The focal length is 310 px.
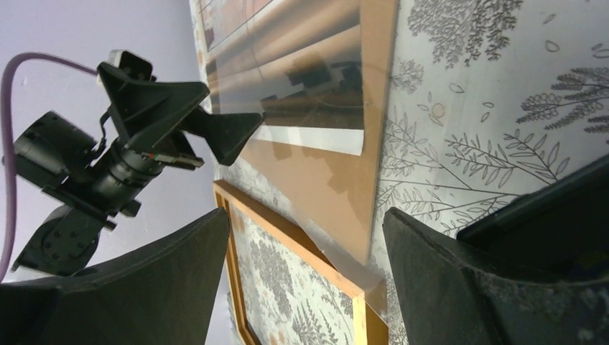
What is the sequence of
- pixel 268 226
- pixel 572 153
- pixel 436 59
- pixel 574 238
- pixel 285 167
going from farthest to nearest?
pixel 268 226 > pixel 285 167 > pixel 436 59 > pixel 572 153 > pixel 574 238

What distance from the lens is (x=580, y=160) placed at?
0.111 meters

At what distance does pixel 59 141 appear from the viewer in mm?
314

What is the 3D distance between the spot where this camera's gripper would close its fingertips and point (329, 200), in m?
0.107

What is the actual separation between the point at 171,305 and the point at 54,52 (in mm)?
632

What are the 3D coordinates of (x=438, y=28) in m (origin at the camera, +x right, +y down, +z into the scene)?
(0.063, -0.071, 0.148)

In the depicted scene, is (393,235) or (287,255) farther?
(287,255)

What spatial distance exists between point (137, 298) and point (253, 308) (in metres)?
0.547

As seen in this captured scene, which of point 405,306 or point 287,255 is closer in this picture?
point 405,306

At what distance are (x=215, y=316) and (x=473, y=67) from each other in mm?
827

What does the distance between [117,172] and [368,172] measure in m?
0.279

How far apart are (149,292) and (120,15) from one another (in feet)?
2.128

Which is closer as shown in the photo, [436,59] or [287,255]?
[436,59]

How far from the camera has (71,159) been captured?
32.0 centimetres

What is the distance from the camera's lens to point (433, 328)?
0.091 meters

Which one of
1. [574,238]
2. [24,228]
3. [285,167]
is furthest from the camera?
[24,228]

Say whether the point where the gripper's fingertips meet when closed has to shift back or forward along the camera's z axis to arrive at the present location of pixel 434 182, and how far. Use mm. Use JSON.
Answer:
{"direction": "forward", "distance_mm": 19}

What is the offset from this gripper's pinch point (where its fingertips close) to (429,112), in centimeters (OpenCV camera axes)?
(6.5, -5.2, 1.3)

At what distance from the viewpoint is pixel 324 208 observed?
0.865 ft

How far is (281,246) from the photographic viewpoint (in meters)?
0.386

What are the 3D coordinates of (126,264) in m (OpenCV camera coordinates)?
(-0.047, 0.023, 0.080)

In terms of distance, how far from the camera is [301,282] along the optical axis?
0.350m

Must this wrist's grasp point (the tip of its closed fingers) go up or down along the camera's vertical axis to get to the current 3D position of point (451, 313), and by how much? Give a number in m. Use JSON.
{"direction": "down", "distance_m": 0.017}

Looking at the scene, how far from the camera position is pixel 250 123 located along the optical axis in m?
0.350

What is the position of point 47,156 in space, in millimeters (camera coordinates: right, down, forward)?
(-263, -20, 310)

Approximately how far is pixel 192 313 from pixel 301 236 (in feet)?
0.676

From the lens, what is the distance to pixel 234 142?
35.8cm
